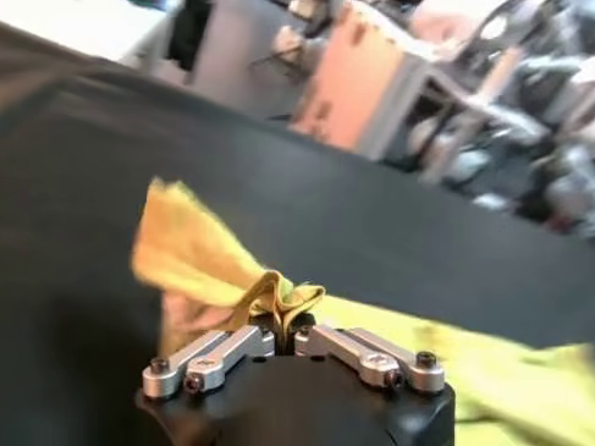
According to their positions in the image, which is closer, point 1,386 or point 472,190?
point 1,386

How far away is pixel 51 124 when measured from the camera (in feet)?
1.332

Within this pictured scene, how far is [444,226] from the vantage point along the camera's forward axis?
61.4cm

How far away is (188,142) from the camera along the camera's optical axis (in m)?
0.492

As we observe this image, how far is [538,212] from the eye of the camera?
2.244m

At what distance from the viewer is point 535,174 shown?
87.83 inches

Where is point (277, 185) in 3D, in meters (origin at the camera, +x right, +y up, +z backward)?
(-0.026, 0.047, -0.506)

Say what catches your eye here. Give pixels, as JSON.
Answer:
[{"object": "T-shirt", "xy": [189, 249]}]

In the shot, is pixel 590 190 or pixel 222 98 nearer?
pixel 590 190

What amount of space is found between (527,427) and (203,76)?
2772 millimetres

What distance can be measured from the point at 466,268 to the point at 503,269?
81mm

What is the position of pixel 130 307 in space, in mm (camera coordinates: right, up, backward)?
(-125, -63, -290)

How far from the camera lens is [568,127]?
198.0cm

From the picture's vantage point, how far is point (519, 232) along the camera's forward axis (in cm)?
71.6

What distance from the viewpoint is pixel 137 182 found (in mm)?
398

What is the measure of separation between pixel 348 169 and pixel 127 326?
0.426 m

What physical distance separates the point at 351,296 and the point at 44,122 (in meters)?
0.368

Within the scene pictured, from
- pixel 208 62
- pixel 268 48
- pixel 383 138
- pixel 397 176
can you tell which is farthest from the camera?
pixel 268 48
